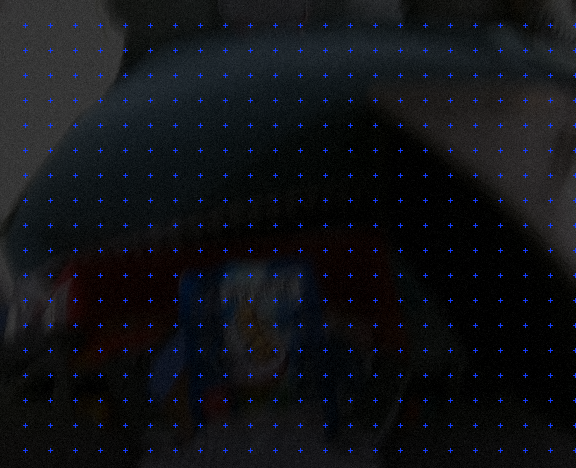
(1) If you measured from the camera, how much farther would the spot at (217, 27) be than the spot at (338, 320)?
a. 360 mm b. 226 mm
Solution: a.
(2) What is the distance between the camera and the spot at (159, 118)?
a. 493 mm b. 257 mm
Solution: b.
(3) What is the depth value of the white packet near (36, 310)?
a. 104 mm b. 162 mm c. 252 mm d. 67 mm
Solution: b.
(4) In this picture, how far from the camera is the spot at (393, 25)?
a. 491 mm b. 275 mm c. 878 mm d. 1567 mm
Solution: a.
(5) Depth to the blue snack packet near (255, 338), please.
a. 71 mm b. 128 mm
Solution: b.
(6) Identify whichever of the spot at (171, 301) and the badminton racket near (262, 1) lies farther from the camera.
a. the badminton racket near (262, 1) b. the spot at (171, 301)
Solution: a.
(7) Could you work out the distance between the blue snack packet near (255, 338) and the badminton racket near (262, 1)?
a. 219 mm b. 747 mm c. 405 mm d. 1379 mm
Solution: b.
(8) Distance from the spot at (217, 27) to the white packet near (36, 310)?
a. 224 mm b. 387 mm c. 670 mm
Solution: c.
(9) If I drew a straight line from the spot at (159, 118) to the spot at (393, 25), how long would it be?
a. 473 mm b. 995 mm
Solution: a.
